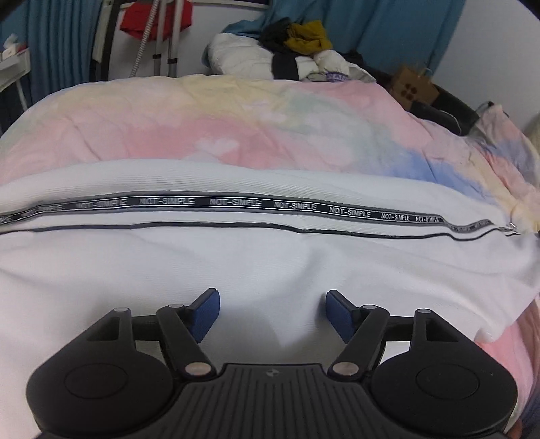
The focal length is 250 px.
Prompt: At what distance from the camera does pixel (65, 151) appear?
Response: 20.8 centimeters

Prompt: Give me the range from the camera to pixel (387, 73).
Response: 144.7 centimeters

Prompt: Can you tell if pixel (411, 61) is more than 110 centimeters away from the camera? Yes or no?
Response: yes

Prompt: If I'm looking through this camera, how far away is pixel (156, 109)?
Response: 29.7 centimeters

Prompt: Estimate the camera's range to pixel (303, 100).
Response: 41.4 centimeters

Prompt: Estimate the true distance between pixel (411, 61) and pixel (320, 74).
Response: 109.7 centimeters

